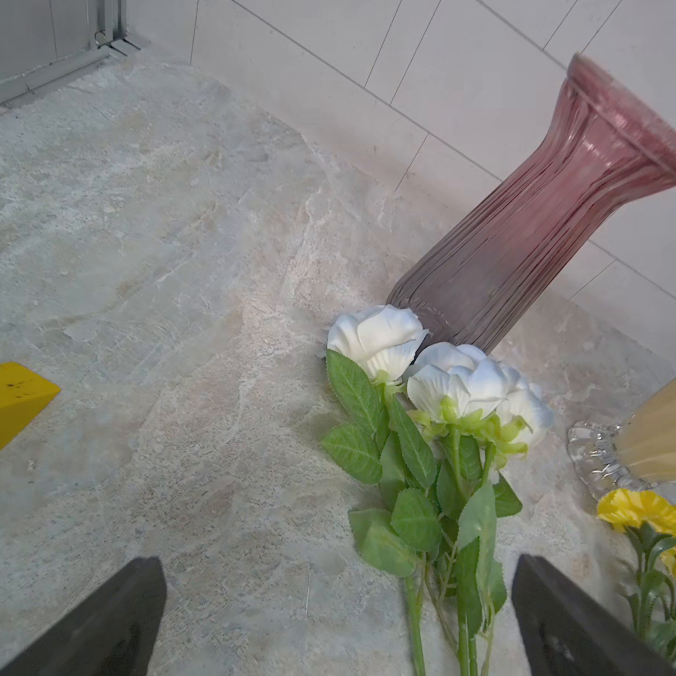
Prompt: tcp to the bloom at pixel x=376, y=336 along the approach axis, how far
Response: Approximately 17.5 cm.

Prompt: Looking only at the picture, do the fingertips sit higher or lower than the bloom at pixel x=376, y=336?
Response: Lower.

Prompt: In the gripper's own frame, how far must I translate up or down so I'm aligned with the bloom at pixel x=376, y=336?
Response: 2.1 cm down.

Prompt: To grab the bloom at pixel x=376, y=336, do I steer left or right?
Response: Right.

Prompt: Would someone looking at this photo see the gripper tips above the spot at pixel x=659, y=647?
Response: Yes.

